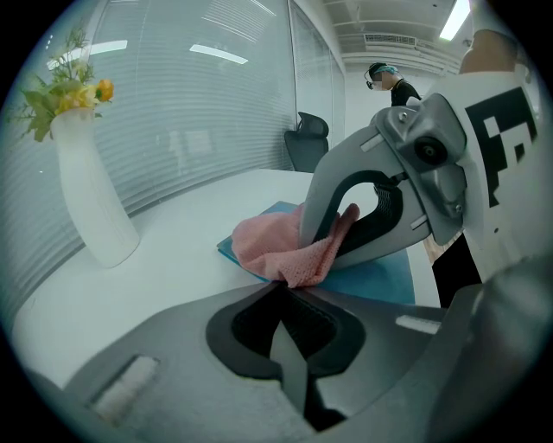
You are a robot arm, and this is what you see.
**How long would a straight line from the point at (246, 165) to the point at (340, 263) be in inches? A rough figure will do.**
~25 inches

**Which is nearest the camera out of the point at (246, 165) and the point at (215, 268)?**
the point at (215, 268)

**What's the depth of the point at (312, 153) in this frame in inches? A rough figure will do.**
~33 inches

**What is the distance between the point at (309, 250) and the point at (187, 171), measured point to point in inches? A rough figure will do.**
~20 inches

